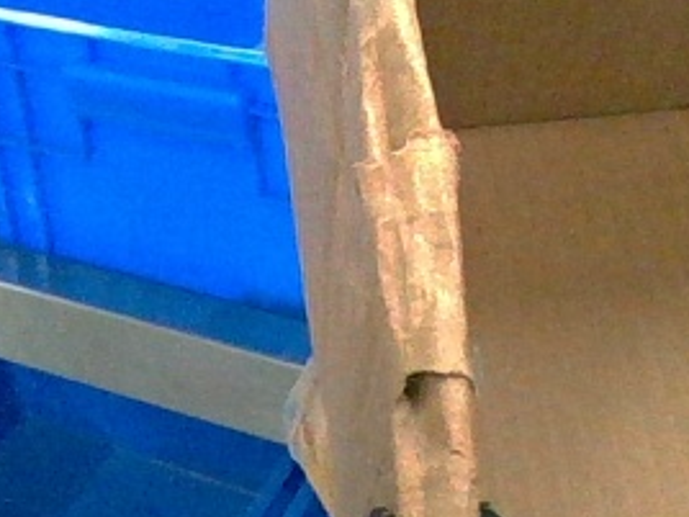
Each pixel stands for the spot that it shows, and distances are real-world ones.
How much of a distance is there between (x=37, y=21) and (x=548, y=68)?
1.138 feet

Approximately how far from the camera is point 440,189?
8.5 cm

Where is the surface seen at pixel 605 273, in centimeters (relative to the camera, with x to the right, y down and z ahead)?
(7.8, 0.5, 31.3)

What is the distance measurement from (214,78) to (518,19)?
274mm

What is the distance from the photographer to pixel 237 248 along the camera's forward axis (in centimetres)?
60.8

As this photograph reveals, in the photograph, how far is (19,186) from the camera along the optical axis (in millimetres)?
661

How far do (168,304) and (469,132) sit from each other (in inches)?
12.74

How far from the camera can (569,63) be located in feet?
1.022

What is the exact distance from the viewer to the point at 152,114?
57.6 cm

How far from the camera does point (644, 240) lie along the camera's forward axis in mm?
319

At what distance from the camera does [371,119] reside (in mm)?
90

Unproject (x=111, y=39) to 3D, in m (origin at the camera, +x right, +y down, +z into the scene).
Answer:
(-0.122, -0.114, 0.551)

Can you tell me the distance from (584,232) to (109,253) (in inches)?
15.80

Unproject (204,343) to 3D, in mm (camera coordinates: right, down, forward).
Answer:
(-79, 48, 584)

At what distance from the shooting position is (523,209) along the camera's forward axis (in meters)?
0.323

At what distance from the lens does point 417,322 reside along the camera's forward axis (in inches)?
3.17

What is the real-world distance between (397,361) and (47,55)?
539 mm
